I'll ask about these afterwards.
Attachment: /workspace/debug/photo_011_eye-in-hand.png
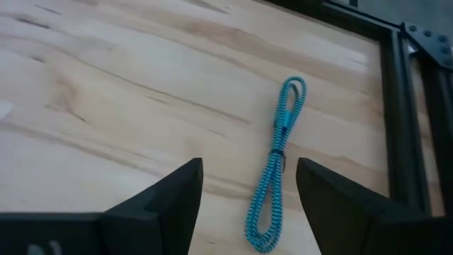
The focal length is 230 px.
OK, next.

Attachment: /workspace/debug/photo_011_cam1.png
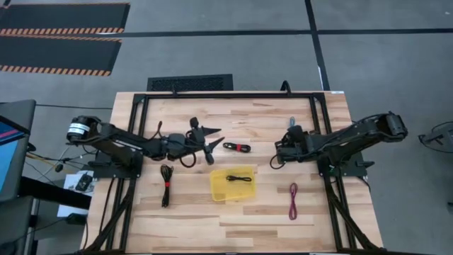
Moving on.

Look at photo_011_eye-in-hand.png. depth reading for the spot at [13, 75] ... 0.194 metres.
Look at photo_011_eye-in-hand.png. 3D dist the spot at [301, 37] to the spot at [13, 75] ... 0.292 metres.
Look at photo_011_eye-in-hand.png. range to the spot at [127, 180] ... 0.175 metres.
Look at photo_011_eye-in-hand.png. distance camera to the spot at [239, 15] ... 0.280 metres.
